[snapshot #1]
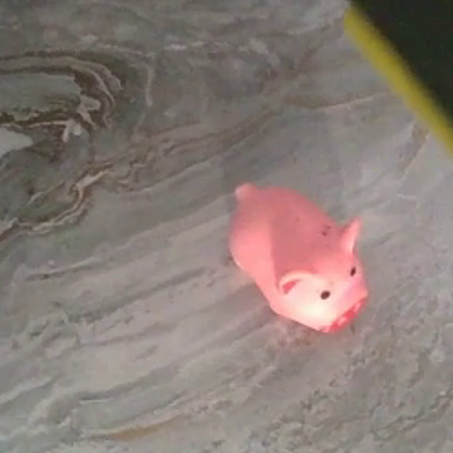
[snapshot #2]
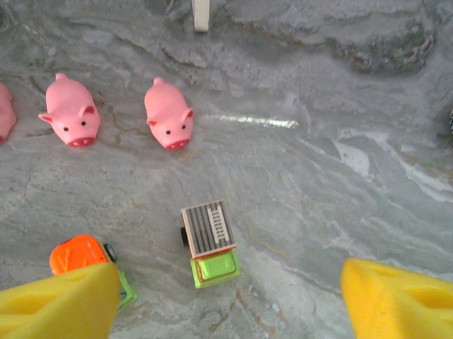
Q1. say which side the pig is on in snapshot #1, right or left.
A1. Right

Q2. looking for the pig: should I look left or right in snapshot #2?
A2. Left

